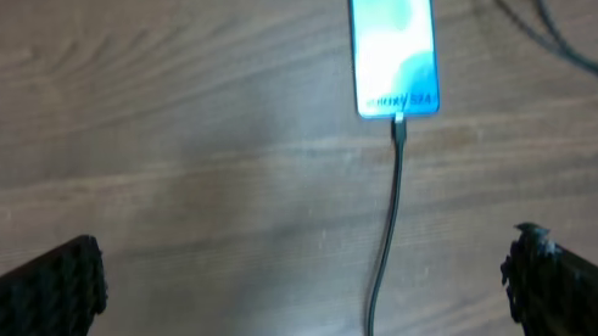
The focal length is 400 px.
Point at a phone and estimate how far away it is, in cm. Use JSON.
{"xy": [395, 55], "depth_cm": 36.1}
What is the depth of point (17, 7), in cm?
35.6
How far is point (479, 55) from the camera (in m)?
0.373
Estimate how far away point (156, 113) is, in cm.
35.4
